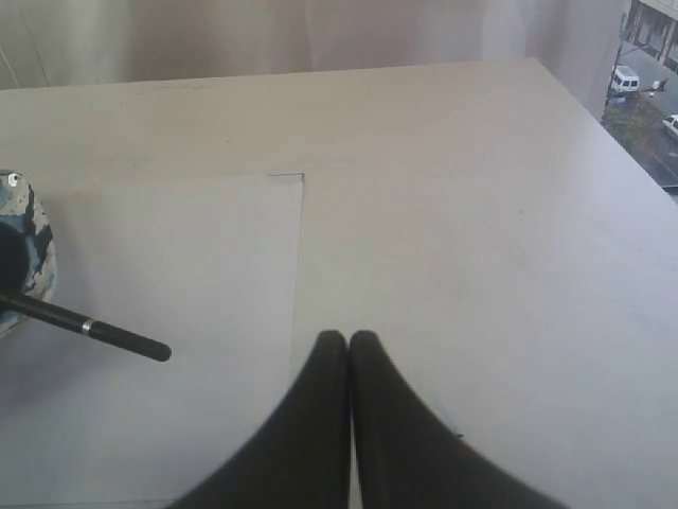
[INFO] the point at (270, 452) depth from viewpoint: 2.9 inches
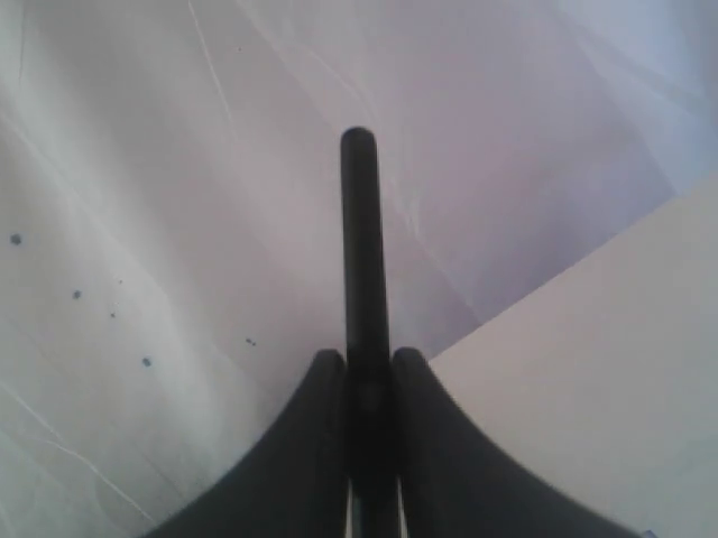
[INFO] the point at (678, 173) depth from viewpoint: 23.6 inches
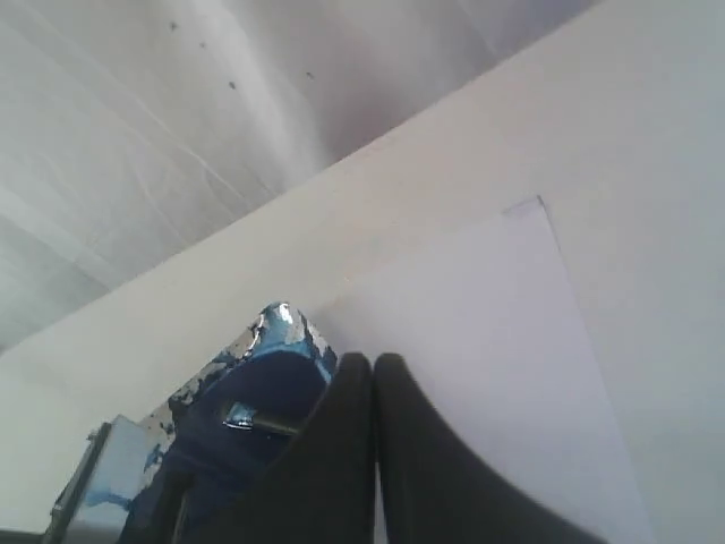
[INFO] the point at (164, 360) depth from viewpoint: 25.9 inches
